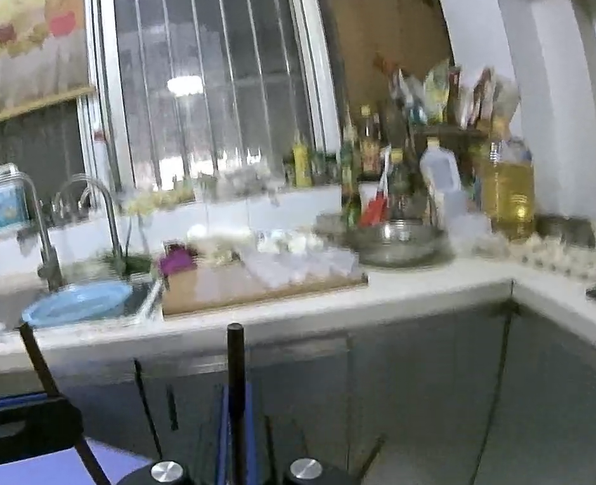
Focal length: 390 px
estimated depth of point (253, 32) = 50.5in
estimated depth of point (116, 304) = 28.8in
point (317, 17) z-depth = 45.3in
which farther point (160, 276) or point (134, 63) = point (134, 63)
